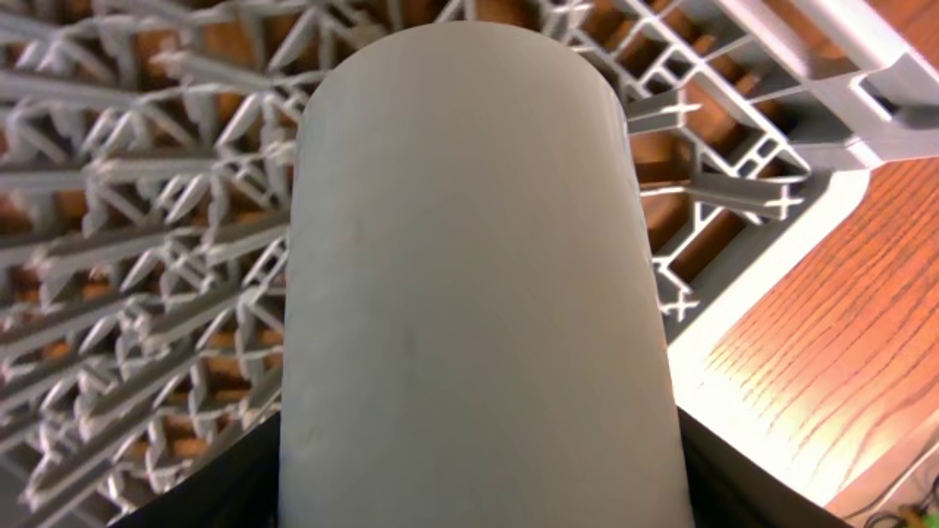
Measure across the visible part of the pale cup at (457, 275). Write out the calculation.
Actual size: about 6.2 cm
Opposite edges: (286, 275), (653, 275)
Apparent size = 653 - 286 = 367 px
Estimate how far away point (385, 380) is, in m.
0.06
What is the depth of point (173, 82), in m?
0.26
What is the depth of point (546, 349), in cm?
6.3
